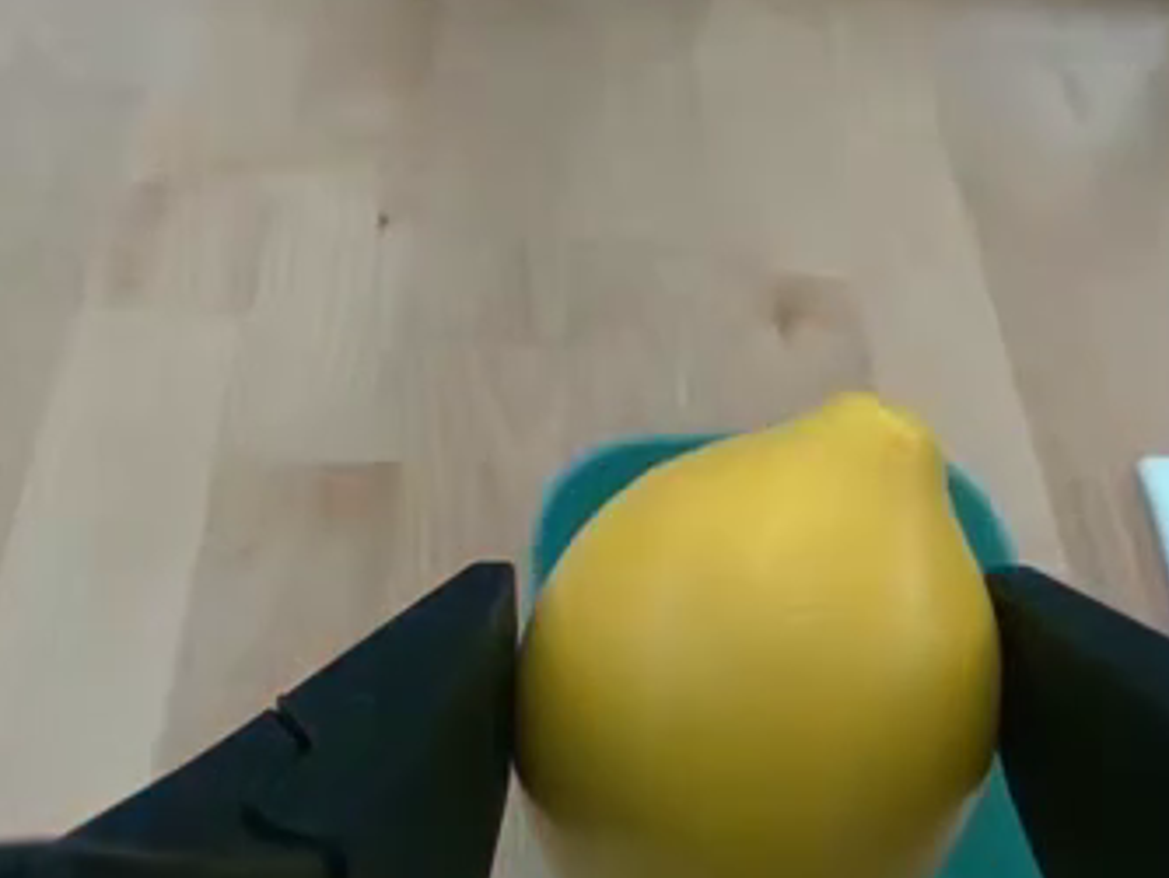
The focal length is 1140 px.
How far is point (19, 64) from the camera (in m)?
0.379
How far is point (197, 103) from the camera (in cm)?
38.1
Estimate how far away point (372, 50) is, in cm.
40.9
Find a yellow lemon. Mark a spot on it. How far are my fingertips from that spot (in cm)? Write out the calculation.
Where the fingertips would meet: pixel (769, 629), depth ≈ 11.0 cm
Yellow lemon: pixel (761, 648), depth ≈ 8.2 cm
Ahead = object depth − fingertip depth = 8.2 − 11.0 = -2.8 cm
Right of the fingertips ≈ -0.3 cm
Down from the fingertips ≈ -0.3 cm
Straight-line distance = √(ahead² + right² + down²) = √((-2.8)² + (-0.3)² + (-0.3)²) = 2.8 cm
